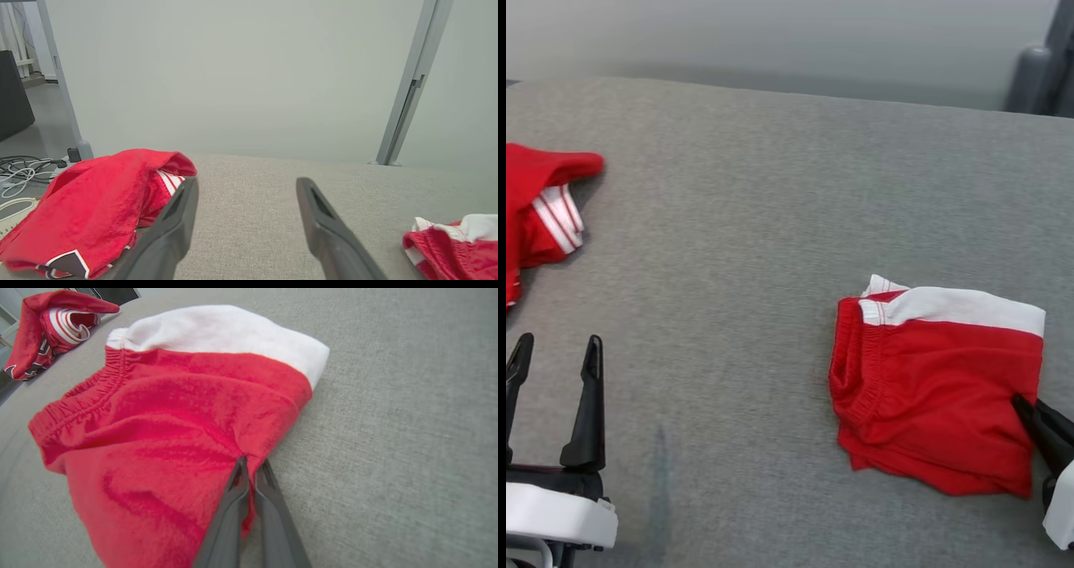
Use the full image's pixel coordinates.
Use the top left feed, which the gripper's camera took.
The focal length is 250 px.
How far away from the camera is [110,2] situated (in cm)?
66.7

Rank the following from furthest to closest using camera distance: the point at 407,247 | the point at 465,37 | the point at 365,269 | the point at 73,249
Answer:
the point at 465,37 > the point at 407,247 > the point at 73,249 > the point at 365,269

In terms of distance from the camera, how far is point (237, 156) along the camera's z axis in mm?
488

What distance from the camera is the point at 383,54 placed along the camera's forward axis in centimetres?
65.5

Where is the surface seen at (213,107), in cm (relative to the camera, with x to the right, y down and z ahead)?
(-10.6, -9.5, 75.3)

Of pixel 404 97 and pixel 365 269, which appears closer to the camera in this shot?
pixel 365 269

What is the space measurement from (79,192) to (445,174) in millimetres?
584

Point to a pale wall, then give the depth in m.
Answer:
[252,66], 0.698 m

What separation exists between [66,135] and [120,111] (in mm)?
1094

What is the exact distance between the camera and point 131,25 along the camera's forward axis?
685 mm

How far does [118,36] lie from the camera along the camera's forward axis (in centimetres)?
69.8

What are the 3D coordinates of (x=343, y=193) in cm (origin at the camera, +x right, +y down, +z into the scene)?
(14.1, 8.0, 36.0)

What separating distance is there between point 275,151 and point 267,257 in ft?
1.809

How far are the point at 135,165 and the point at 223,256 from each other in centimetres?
13.9

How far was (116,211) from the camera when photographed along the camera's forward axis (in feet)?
0.794

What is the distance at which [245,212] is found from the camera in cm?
31.4

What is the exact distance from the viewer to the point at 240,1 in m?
0.642

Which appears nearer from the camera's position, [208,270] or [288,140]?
[208,270]
